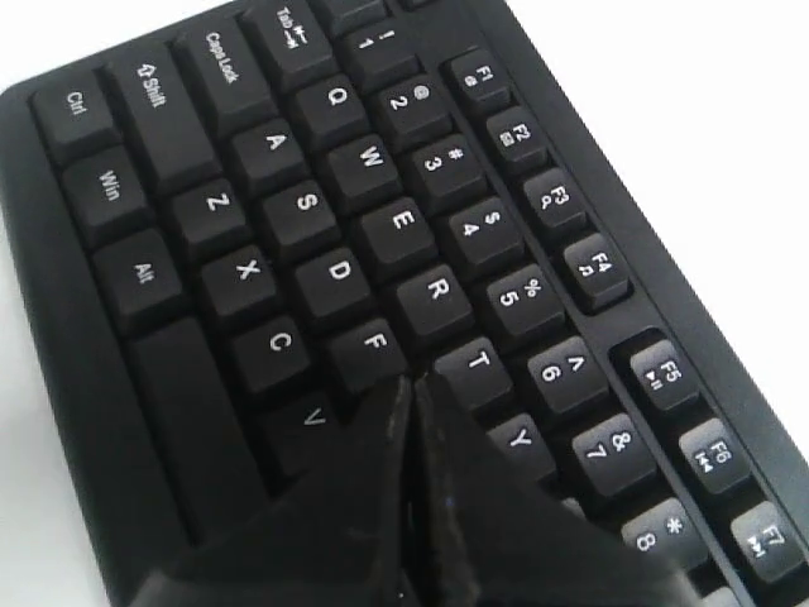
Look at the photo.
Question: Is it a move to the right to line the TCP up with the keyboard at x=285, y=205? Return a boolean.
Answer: false

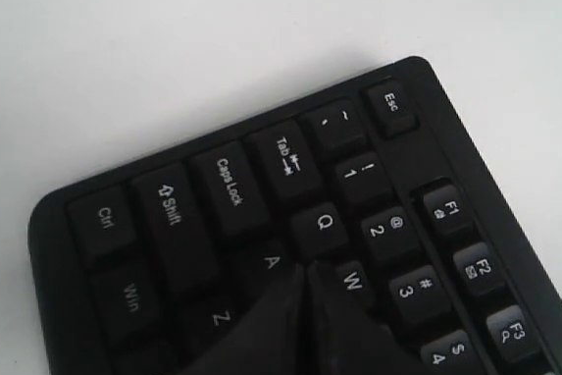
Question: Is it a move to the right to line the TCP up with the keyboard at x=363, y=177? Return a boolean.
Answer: true

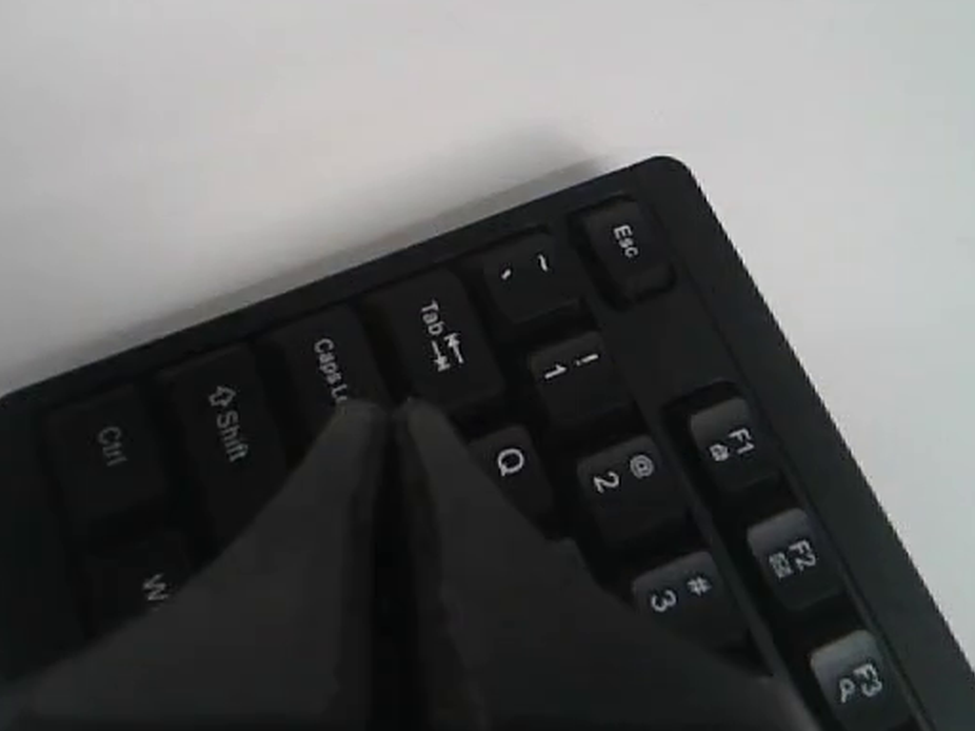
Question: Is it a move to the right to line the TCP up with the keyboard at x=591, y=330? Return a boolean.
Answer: true

